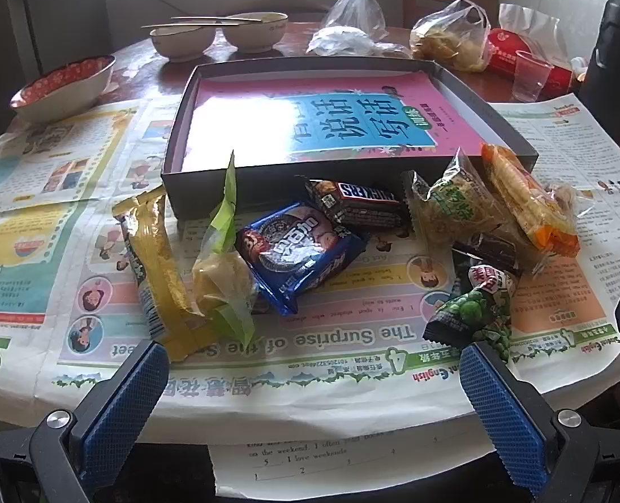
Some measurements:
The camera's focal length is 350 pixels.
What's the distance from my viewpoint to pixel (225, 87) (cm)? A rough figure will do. I'd estimate 36 cm.
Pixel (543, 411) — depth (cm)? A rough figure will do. Depth: 7 cm.
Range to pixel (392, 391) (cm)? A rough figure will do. Approximately 16 cm.
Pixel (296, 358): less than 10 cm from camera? Nope.
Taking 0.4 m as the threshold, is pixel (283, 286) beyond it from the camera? Nope.
